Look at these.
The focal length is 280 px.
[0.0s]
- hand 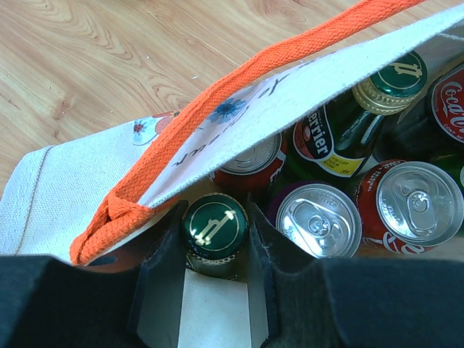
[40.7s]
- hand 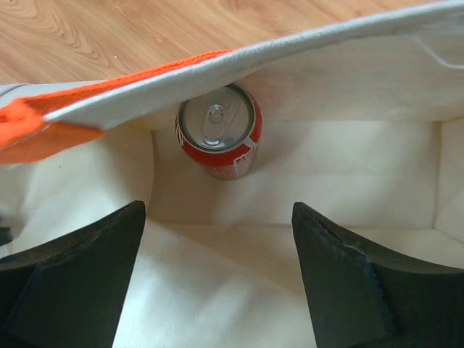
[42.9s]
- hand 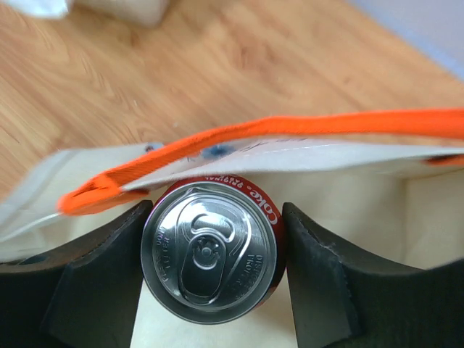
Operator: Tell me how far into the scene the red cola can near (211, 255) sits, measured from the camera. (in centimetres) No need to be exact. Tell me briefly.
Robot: About 11 centimetres from the camera.
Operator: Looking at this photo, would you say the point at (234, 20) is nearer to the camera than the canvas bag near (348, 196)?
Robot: nope
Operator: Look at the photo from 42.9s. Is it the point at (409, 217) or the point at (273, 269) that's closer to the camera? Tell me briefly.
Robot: The point at (273, 269) is nearer the lens.
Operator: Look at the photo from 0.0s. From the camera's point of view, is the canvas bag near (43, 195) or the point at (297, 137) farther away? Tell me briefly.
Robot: The point at (297, 137) is the farther one.
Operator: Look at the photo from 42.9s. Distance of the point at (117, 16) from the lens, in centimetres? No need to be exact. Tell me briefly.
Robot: The point at (117, 16) sits about 39 centimetres away.
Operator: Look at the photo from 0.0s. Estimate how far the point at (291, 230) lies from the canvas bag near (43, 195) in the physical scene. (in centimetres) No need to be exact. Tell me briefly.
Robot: Roughly 14 centimetres.
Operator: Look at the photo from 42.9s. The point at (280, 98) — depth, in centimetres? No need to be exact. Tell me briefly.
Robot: 37 centimetres.
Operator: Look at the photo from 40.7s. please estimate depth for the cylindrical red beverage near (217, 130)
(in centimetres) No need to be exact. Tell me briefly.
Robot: 19 centimetres.
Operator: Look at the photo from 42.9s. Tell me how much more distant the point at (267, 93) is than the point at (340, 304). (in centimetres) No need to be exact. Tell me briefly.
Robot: By about 31 centimetres.
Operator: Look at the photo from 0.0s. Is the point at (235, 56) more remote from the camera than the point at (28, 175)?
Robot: yep
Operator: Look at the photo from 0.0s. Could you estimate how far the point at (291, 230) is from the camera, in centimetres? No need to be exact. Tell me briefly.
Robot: Looks like 18 centimetres.
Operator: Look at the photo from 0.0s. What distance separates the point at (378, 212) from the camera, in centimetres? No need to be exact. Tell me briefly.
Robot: The point at (378, 212) sits about 18 centimetres away.
